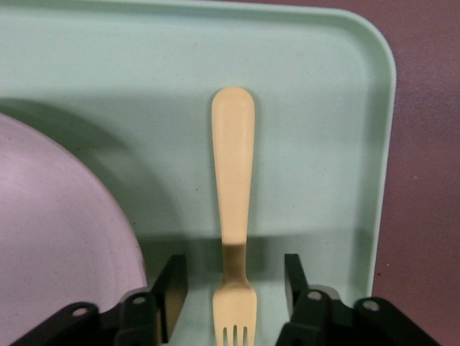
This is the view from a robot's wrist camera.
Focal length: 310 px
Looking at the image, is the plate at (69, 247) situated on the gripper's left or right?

left

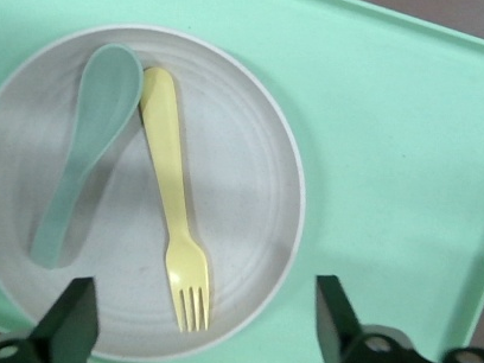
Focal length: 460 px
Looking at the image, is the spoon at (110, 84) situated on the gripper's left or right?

left

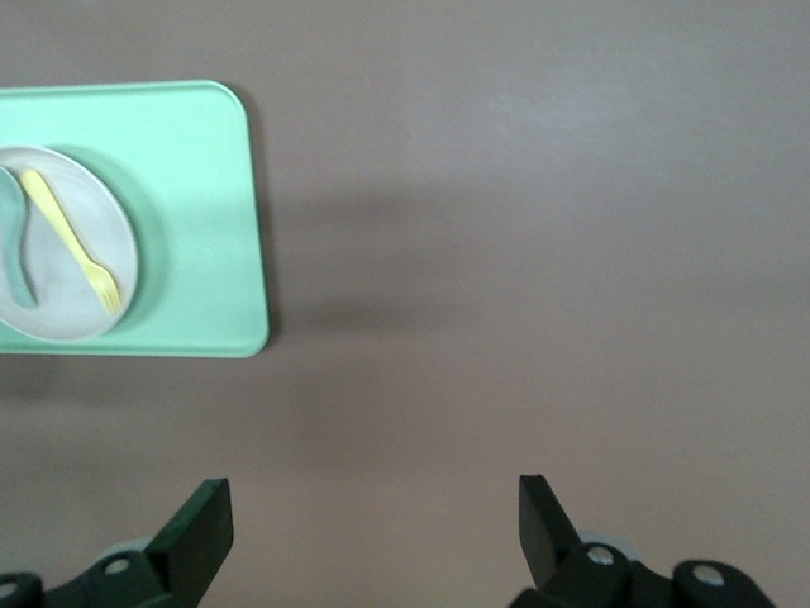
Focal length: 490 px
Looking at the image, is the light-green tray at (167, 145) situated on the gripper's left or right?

left

